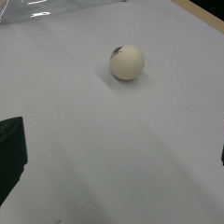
Which has the lower depth value, the bench at (63, 140) or the ball at (126, 61)?
Answer:
It's the bench.
Can you measure the ball at (126, 61) to the bench at (63, 140)?
Answer:
105 millimeters
Not the length, the width: how wide is the ball at (126, 61)?
Answer:
It measures about 37 millimeters.
